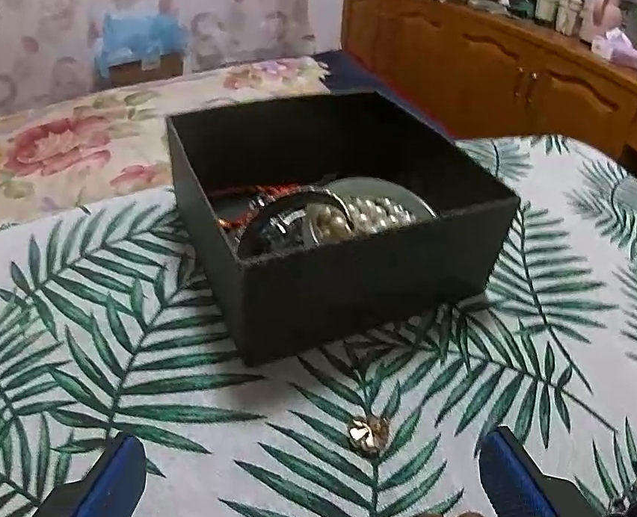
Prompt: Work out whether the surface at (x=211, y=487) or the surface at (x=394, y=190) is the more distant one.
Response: surface at (x=394, y=190)

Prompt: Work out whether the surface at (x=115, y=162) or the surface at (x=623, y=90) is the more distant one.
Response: surface at (x=623, y=90)

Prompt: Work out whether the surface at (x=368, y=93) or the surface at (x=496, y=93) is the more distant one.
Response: surface at (x=496, y=93)

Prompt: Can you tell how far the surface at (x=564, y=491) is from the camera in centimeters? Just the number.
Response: 7.7

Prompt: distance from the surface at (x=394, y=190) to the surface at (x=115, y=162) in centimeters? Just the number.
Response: 78.6

